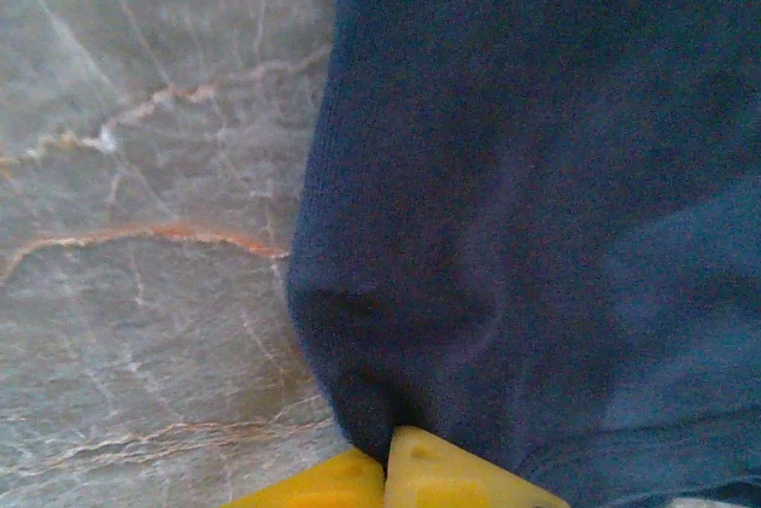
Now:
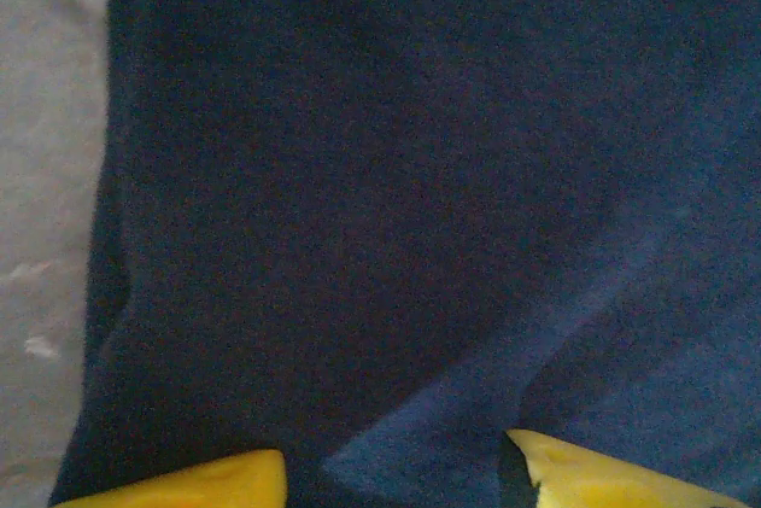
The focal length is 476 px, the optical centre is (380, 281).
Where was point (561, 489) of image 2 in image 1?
on the gripper
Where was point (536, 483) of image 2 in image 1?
on the gripper
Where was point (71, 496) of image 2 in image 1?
on the gripper
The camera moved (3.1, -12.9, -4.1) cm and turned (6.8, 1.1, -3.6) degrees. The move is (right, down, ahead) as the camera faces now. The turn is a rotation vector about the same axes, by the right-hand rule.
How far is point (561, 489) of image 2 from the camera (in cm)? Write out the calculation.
In image 1: it moves with the camera, so can't triangulate
Estimated depth: about 6.8 cm
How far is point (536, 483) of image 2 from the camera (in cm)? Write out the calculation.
In image 1: it moves with the camera, so can't triangulate
Estimated depth: about 7.1 cm
